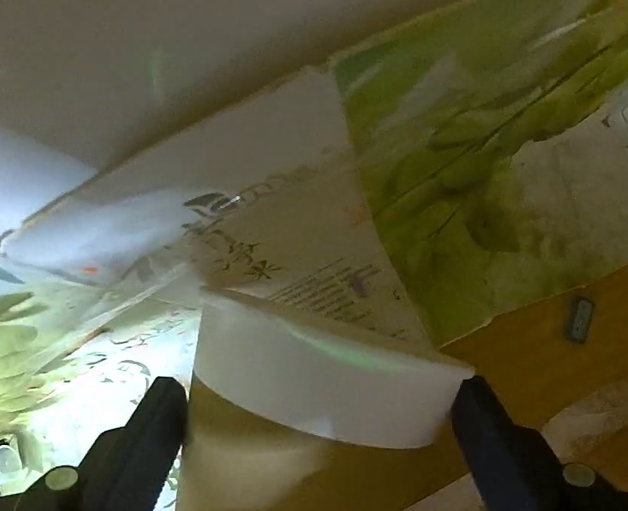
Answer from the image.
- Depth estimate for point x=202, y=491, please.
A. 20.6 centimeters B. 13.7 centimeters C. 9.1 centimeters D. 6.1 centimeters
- C
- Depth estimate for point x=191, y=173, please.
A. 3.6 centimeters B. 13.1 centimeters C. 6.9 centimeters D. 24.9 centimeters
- C
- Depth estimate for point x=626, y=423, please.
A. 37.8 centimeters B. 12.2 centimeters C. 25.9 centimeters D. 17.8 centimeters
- B
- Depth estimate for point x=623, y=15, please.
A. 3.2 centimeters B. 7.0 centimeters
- B
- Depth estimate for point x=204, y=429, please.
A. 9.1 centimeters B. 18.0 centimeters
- A
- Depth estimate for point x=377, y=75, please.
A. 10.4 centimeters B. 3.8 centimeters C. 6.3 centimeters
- C
